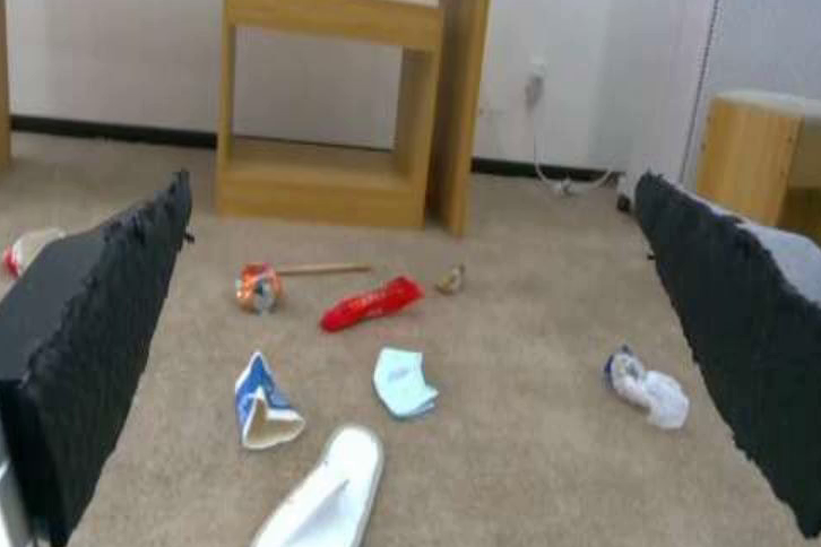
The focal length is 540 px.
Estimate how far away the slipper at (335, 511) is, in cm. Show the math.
Actual size ≈ 9.3 cm
Edges: (299, 483), (362, 532)
Size in pixels = √((362 - 299)² + (532 - 483)²) = 80 px
Depth = focal length × actual size / size in pixels = 540 × 9.3 / 80 = 62.8 cm
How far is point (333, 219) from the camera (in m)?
1.514
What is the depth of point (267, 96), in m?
2.002
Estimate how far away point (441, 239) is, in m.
1.542
